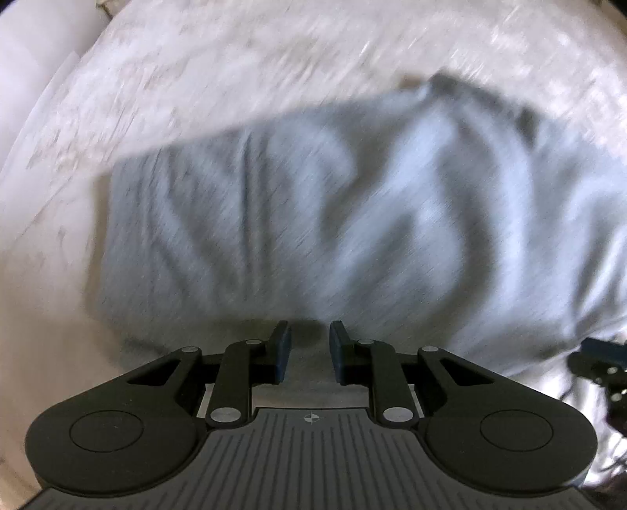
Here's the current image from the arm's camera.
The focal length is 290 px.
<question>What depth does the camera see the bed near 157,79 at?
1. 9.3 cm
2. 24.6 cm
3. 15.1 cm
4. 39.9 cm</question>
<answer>2</answer>
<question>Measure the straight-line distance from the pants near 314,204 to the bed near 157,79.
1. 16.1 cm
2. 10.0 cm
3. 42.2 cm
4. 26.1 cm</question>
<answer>4</answer>
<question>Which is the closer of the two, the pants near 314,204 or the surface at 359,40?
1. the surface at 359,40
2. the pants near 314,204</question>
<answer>2</answer>
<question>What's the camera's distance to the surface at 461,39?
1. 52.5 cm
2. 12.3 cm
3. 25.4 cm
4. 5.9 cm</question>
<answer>3</answer>
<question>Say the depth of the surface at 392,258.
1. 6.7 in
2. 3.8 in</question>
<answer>1</answer>
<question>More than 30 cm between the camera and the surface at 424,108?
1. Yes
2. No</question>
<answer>2</answer>
